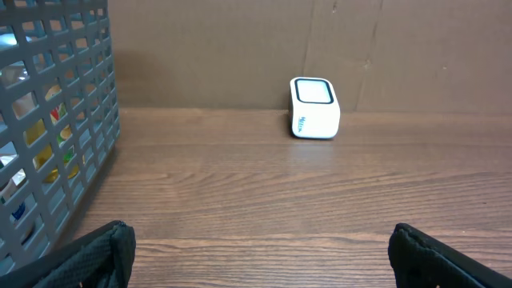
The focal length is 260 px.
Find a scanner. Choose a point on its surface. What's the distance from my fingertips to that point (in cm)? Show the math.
Where the fingertips would meet: at (254, 236), depth ≈ 9.5 cm
Scanner: at (314, 107), depth ≈ 48.8 cm
Forward = object depth - fingertip depth = 48.8 - 9.5 = 39.3 cm
Right of the fingertips ≈ 11.0 cm
Down from the fingertips ≈ -10.3 cm
Straight-line distance = √(forward² + right² + down²) = √(39.3² + 11.0² + (-10.3)²) = 42.1 cm
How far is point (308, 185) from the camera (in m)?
0.389
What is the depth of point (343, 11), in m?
0.538
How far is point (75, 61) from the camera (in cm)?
25.3
